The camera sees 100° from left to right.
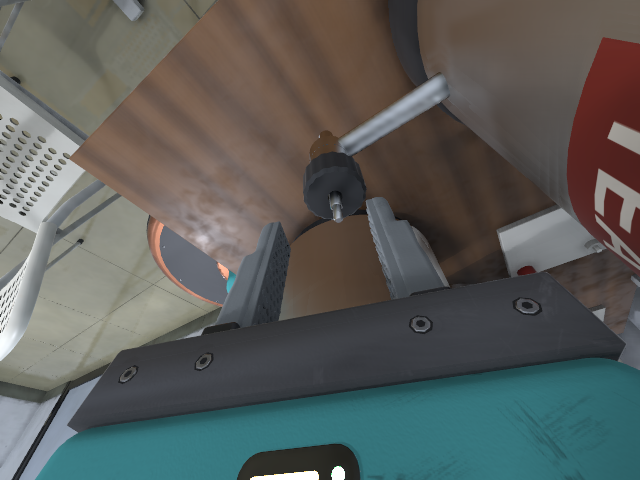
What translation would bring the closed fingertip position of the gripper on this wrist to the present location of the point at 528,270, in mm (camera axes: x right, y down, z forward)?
(334, 57, 286)

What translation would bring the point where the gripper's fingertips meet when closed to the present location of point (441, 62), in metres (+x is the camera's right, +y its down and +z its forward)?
(0.067, -0.095, 0.005)

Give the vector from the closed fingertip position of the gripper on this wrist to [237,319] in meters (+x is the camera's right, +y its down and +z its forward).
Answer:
(-0.031, 0.035, -0.061)

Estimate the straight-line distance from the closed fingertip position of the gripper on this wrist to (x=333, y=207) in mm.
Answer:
11

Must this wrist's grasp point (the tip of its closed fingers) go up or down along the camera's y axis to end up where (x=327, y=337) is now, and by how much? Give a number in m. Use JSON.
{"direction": "down", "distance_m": 0.030}

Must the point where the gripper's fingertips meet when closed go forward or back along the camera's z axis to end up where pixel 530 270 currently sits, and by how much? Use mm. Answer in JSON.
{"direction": "forward", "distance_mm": 285}

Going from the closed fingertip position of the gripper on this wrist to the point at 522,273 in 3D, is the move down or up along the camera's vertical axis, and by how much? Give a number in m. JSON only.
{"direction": "down", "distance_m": 0.063}

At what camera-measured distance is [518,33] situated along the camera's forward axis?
0.299 ft

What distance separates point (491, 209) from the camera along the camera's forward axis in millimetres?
372

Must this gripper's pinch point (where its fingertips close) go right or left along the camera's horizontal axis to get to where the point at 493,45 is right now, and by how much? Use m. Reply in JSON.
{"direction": "right", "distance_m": 0.064}

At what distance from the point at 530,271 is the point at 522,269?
11 millimetres

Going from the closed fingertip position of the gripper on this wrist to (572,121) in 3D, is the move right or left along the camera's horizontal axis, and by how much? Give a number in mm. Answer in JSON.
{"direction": "right", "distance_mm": 70}

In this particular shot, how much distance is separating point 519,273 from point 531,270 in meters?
0.02

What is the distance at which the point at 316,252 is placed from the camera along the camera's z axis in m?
0.31

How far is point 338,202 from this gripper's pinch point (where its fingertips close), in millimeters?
15

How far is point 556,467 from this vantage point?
0.111 feet

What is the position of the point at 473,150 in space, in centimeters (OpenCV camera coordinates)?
(17.6, -10.2, 31.0)

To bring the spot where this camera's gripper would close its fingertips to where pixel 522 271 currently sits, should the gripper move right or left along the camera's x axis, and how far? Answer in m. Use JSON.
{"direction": "right", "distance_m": 0.328}

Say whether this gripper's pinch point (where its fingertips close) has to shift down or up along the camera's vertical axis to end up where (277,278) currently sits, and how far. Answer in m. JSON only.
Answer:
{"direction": "down", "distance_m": 0.026}
